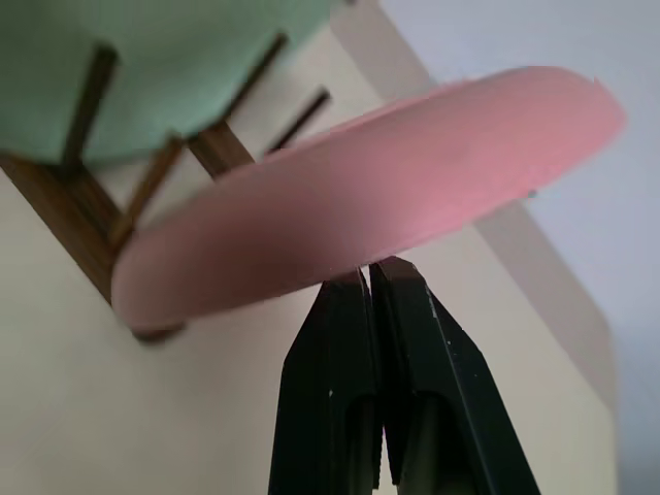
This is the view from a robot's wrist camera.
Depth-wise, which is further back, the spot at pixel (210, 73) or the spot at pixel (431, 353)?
the spot at pixel (210, 73)
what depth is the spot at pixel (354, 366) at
0.062 metres
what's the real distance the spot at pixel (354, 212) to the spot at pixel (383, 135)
0.018 metres
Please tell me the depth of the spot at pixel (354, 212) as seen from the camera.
0.071 metres
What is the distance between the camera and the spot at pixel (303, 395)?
0.061 metres
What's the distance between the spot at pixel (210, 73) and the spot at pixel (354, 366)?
0.174 metres
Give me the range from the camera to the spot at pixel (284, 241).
0.073 metres
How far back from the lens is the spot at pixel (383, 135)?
0.078 metres
